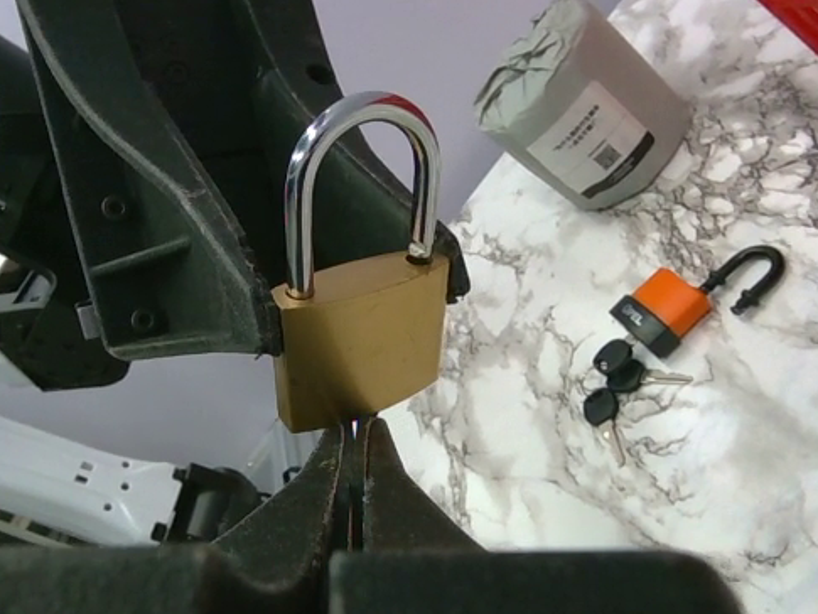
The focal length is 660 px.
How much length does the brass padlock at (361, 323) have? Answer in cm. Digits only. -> 6.1
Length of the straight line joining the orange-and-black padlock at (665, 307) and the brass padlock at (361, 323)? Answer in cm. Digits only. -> 29.7
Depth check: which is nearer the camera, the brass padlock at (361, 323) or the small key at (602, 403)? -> brass padlock
